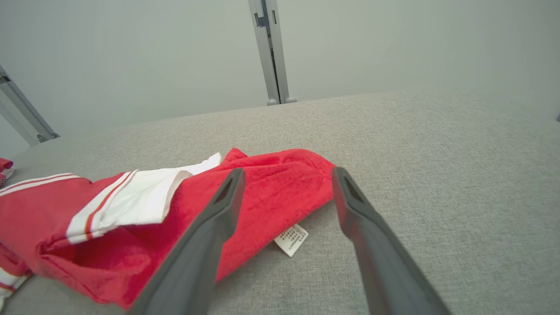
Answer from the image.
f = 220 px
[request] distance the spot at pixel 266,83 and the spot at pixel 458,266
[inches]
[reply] 28.2 inches.
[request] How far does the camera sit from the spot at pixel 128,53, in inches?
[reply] 27.9 inches.
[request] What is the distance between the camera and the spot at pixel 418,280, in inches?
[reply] 2.2 inches.
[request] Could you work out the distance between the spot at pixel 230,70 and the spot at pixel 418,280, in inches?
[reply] 30.8 inches.
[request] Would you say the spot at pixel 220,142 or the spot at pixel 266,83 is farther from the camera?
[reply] The spot at pixel 266,83.
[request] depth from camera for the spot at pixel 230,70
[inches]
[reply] 29.0 inches.
